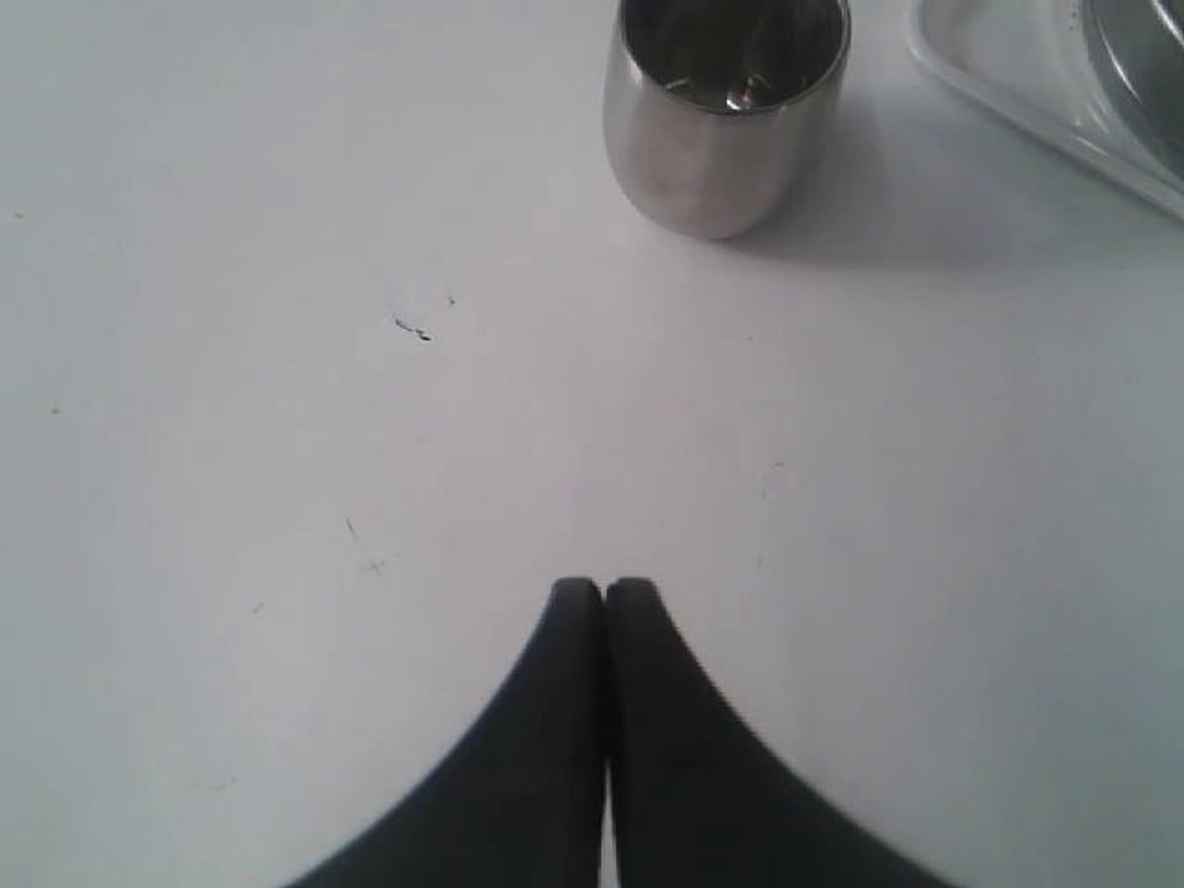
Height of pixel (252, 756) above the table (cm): 0.0
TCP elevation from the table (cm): 15.0
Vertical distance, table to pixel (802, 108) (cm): 7.2
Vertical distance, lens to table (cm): 27.3
